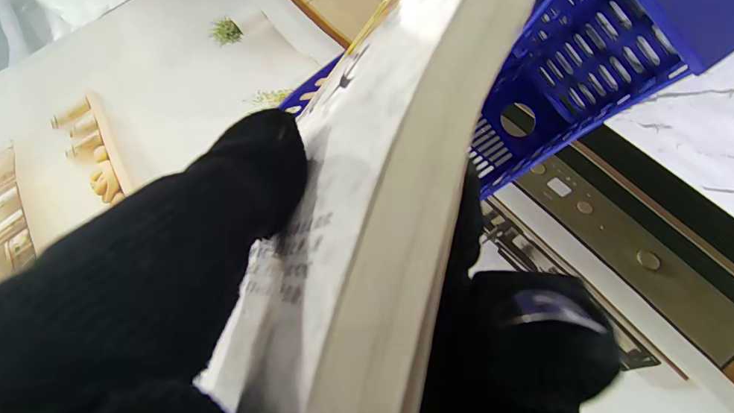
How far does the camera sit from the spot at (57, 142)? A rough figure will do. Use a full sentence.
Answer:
The spot at (57, 142) appears at a camera distance of 0.80 metres.
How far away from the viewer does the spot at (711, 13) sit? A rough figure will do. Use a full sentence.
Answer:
From the viewpoint of this photo, the spot at (711, 13) is 0.20 metres away.
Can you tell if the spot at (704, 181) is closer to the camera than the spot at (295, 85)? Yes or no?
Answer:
yes
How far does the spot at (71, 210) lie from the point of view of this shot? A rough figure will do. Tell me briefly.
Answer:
The scene depth at the spot at (71, 210) is 0.69 metres.
